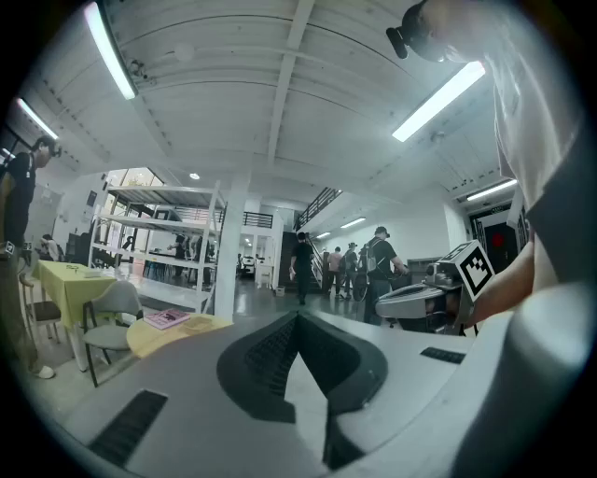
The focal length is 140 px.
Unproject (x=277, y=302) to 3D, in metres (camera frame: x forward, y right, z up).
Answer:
(2.793, -0.461, -1.368)

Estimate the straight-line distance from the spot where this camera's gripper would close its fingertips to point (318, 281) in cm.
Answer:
477.5

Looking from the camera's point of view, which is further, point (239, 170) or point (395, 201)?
point (395, 201)

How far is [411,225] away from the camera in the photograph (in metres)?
2.841

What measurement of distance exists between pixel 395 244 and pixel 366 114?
311.5 cm

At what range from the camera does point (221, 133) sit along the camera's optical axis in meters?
1.674

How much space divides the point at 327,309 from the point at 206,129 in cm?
371.8

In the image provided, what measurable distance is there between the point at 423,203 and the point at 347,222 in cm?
249.9

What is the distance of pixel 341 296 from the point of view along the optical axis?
3.651 metres

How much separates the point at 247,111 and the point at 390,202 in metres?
3.409

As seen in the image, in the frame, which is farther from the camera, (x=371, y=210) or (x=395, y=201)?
(x=371, y=210)

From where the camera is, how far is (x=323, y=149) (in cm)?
201.1

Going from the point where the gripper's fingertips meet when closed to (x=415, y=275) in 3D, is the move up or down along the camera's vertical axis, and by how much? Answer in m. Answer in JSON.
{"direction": "down", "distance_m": 0.816}

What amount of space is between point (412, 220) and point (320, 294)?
10.345 feet

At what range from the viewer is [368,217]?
4256mm

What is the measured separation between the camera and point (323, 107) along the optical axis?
130.1 cm

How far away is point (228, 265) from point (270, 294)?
2.040m

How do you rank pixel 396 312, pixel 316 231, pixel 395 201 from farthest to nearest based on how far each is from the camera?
1. pixel 316 231
2. pixel 395 201
3. pixel 396 312

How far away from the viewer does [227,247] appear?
5.890ft

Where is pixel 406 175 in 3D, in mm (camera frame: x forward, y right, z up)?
(2224, 2095, 1226)

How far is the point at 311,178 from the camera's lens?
2.427 m

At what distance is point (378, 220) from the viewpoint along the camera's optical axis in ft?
12.735

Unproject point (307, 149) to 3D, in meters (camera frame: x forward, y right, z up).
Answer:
(2.035, 0.129, 1.409)

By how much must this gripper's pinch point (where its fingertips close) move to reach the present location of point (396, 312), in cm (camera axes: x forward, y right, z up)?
(5.5, 13.3, -5.5)

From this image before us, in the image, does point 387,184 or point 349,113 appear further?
point 387,184

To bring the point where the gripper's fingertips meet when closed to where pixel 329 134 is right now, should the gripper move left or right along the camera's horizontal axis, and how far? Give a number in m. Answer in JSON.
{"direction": "right", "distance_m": 0.423}

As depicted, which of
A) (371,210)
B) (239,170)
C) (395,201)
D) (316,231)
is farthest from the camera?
(316,231)
